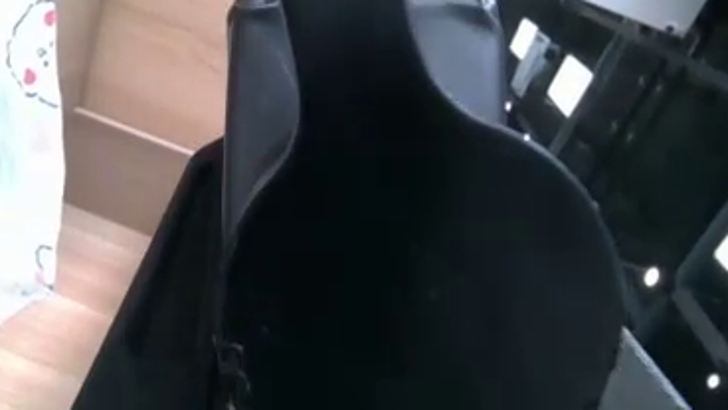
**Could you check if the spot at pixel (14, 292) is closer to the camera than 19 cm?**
No.

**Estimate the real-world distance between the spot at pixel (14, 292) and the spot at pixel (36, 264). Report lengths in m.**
Approximately 0.026 m.

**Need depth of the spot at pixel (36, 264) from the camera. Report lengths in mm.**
Approximately 463 mm.

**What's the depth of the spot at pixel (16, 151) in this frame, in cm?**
Approximately 42.8 cm.

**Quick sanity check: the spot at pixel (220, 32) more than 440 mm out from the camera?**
Yes.

